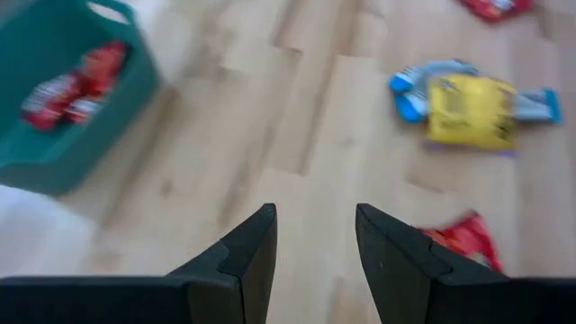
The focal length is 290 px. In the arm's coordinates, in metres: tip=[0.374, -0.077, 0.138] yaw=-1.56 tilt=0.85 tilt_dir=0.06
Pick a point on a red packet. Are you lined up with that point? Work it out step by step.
Red packet: pixel (464, 238)
Going straight down, the gripper lands at: (314, 274)
Gap right in the picture ≈ 0.114 m
Gap up in the picture ≈ 0.021 m
Picture right, in the arm's axes = (cos(yaw), sin(yaw)) = (cos(-1.56), sin(-1.56)) = (0.011, -1.000)
Picture up, in the arm's axes = (-sin(yaw), cos(yaw)) = (1.000, 0.011)
Move = gap right × picture right + gap up × picture up = 0.114 × (0.011, -1.000) + 0.021 × (1.000, 0.011) = (0.022, -0.114) m
Target = tip + move = (0.374, -0.077) + (0.022, -0.114) = (0.396, -0.191) m
Length of the move = √(0.022² + (-0.114)²) = 0.116 m
Lined up (within 0.02 m)? 0.116 ≥ 0.02, so no
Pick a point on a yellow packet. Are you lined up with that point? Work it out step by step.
Yellow packet: pixel (471, 121)
Going straight down, the gripper lands at: (314, 274)
Gap right in the picture ≈ 0.140 m
Gap up in the picture ≈ 0.117 m
Picture right, in the arm's axes = (cos(yaw), sin(yaw)) = (cos(-1.56), sin(-1.56)) = (0.011, -1.000)
Picture up, in the arm's axes = (-sin(yaw), cos(yaw)) = (1.000, 0.011)
Move = gap right × picture right + gap up × picture up = 0.140 × (0.011, -1.000) + 0.117 × (1.000, 0.011) = (0.119, -0.139) m
Target = tip + move = (0.374, -0.077) + (0.119, -0.139) = (0.493, -0.216) m
Length of the move = √(0.119² + (-0.139)²) = 0.183 m
Lined up (within 0.02 m)? 0.183 ≥ 0.02, so no
